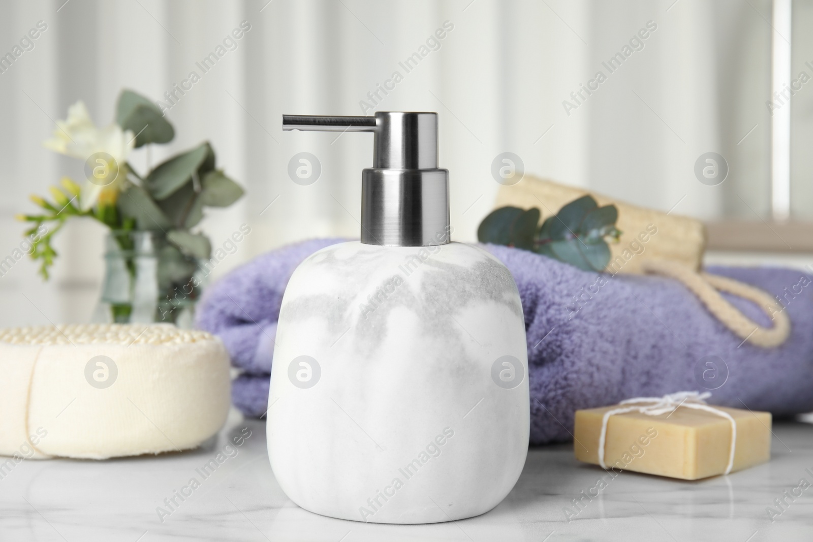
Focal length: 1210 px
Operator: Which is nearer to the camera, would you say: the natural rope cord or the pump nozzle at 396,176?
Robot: the pump nozzle
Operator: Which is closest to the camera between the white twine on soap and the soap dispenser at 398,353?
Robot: the soap dispenser
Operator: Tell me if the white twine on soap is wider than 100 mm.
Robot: no
